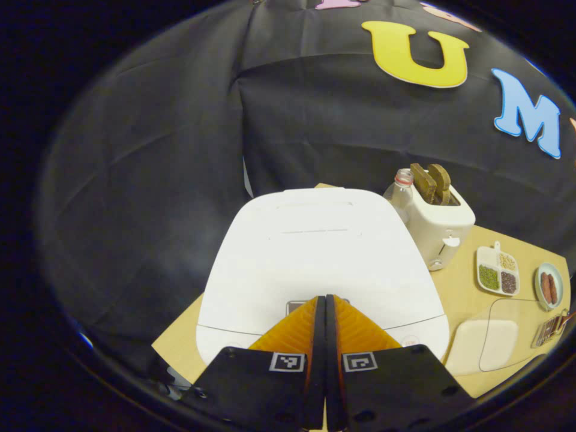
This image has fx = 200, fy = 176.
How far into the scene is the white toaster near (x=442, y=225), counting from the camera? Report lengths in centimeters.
26.3 cm.
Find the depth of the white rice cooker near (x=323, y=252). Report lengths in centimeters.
22.4 cm.
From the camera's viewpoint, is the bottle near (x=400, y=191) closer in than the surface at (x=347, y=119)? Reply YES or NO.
YES.
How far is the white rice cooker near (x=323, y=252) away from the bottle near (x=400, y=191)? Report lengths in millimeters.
230 mm.
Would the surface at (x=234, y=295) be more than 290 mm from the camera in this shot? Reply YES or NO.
NO.
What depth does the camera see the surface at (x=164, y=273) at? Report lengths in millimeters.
662 mm.
